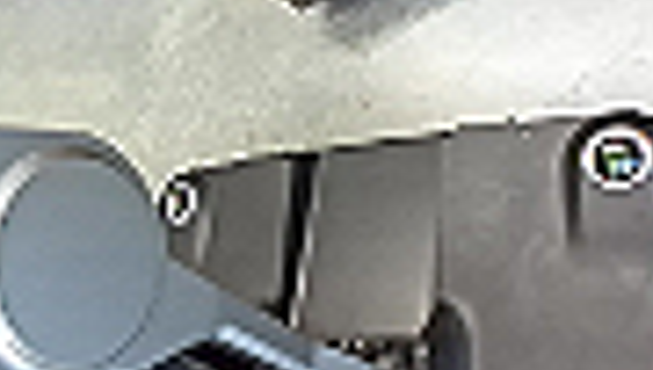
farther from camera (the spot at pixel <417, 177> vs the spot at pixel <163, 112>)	The spot at pixel <163, 112>
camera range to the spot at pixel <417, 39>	1026 mm
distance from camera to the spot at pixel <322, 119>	1095 mm
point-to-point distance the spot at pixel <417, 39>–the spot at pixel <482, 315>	542 mm
